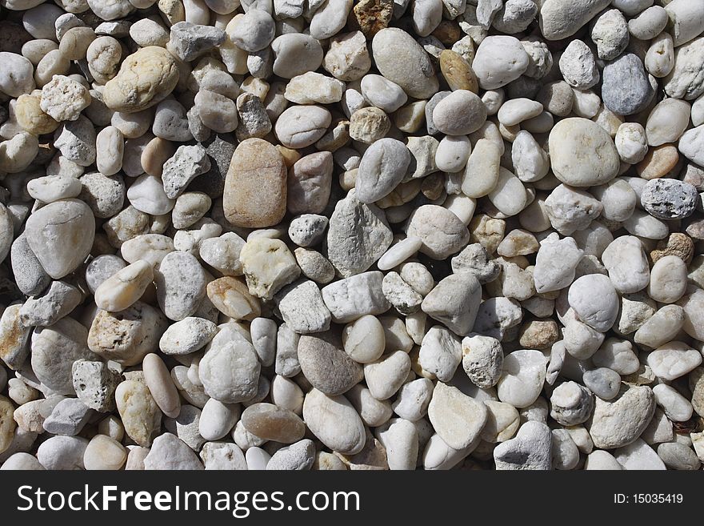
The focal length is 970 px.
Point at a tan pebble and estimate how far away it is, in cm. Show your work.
Position in the image: (255, 186)
Edge pixels: (252, 227), (259, 138)
Apparent span = √((259 − 252)² + (227 − 138)²) = 89 px
True span ≈ 4.1 cm
Distance = focal length × true span / apparent span = 970 × 4.1 / 89 = 44.7 cm
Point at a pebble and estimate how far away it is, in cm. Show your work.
Position in the image: (64, 229)
Edge pixels: (49, 275), (72, 199)
Apparent span = √((72 − 49)² + (275 − 199)²) = 79 px
True span ≈ 3.6 cm
Distance = focal length × true span / apparent span = 970 × 3.6 / 79 = 44.2 cm
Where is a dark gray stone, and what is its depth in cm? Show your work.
Position in the image: (626, 85)
Edge pixels: (625, 53), (626, 114)
Apparent span = √((626 − 625)² + (114 − 53)²) = 61 px
True span ≈ 2.8 cm
Distance = focal length × true span / apparent span = 970 × 2.8 / 61 = 44.5 cm
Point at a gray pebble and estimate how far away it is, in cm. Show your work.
Position in the image: (357, 235)
Edge pixels: (350, 275), (362, 202)
Apparent span = √((362 − 350)² + (275 − 202)²) = 74 px
True span ≈ 3.4 cm
Distance = focal length × true span / apparent span = 970 × 3.4 / 74 = 44.6 cm
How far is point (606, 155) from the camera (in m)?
0.442
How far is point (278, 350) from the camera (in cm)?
44.0
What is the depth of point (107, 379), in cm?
43.8
